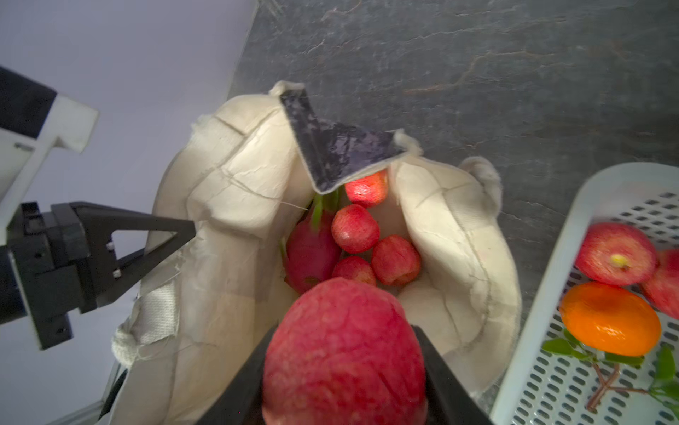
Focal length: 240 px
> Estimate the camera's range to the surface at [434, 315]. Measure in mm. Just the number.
239
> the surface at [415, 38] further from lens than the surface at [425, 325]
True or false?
True
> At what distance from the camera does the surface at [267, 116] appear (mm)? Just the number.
202
